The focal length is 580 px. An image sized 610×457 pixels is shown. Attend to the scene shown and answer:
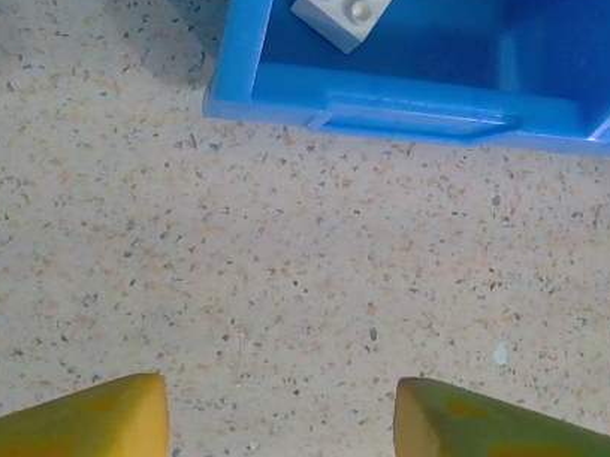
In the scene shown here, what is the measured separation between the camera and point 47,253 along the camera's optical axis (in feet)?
0.727

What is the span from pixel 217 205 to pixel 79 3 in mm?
99

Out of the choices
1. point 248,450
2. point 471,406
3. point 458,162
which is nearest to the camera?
point 471,406

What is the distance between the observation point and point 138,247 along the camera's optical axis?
231 mm

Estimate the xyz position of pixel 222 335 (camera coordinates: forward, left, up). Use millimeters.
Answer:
(240, 34, -44)

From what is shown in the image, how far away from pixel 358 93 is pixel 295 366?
0.387 feet

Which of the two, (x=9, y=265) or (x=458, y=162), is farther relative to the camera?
(x=458, y=162)

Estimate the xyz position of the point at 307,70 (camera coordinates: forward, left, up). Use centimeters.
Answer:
(19.2, -0.1, 5.3)

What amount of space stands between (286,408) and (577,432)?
0.186m

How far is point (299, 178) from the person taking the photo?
9.83 inches

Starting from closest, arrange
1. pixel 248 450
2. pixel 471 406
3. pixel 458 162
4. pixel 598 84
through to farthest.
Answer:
pixel 471 406 → pixel 598 84 → pixel 248 450 → pixel 458 162

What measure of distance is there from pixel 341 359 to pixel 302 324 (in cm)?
2.3

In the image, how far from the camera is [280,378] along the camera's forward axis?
0.247 m

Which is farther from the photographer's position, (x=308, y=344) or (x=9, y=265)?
(x=308, y=344)

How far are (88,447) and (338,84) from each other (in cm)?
15.2

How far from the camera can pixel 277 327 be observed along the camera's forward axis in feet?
0.808

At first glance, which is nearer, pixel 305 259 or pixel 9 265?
pixel 9 265

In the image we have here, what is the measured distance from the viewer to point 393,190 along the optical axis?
0.261m

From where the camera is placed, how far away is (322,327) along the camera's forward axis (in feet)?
0.826

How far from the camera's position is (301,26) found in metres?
0.247

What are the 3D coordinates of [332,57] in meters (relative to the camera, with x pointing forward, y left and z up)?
(0.251, -0.012, 0.075)

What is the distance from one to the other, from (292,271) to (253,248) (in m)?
0.019

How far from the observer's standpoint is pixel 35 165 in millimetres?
220
